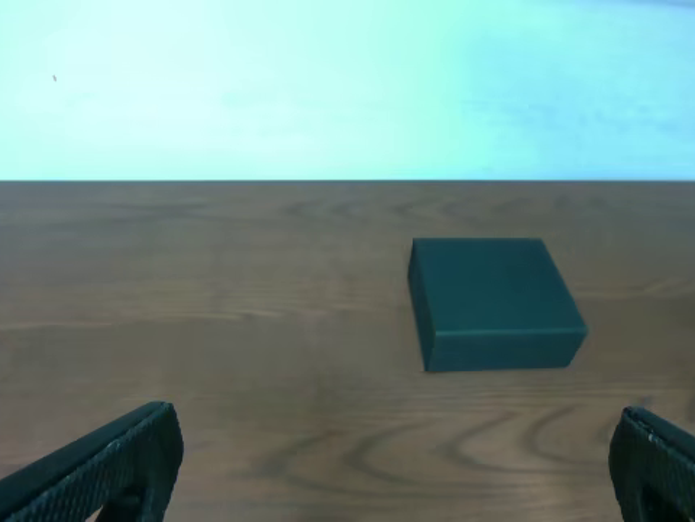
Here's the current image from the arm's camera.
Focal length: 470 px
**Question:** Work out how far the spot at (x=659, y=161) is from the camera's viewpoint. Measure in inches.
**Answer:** 38.9

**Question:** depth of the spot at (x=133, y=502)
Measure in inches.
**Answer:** 3.4

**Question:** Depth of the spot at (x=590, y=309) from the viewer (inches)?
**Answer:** 27.9

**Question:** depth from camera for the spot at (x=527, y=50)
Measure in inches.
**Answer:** 32.2

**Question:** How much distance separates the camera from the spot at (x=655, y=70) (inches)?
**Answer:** 33.6

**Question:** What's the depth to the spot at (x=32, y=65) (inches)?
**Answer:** 31.4

